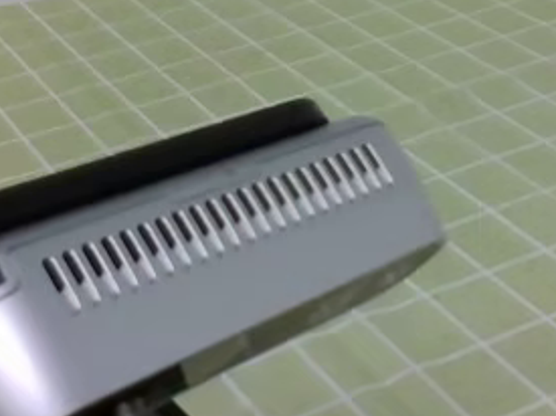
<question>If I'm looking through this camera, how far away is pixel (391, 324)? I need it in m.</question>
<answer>About 0.584 m from the camera.</answer>
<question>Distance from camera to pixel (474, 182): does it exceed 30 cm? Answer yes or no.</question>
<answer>Yes.</answer>
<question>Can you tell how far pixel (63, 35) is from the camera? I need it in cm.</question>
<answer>Approximately 90.0 cm.</answer>
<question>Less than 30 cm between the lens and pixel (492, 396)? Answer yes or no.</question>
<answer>No.</answer>
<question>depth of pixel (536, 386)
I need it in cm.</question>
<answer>54.4 cm.</answer>
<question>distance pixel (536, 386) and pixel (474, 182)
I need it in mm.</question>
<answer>Best guess: 181 mm.</answer>
